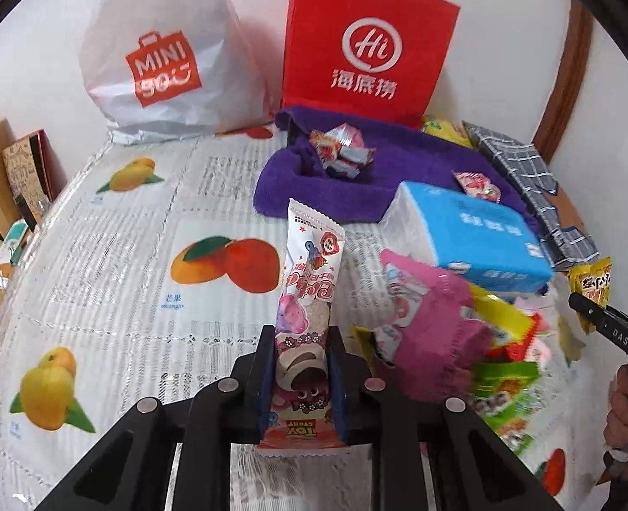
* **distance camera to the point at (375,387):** 0.07 m
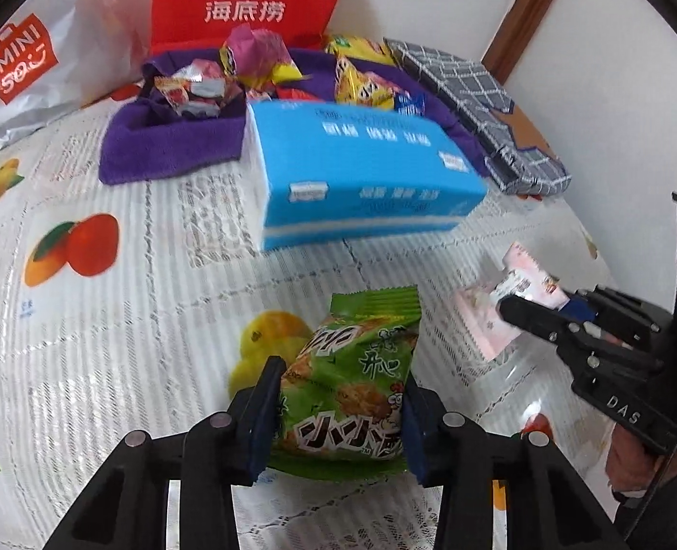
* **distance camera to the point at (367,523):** 0.11 m
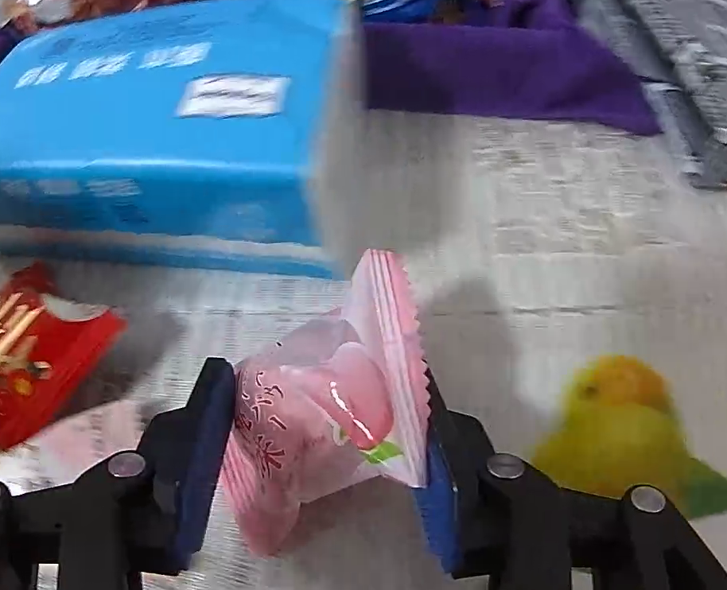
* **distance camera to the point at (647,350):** 0.13 m
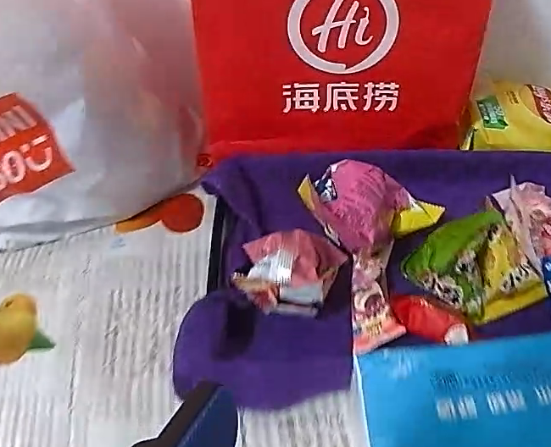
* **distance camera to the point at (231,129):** 0.44 m
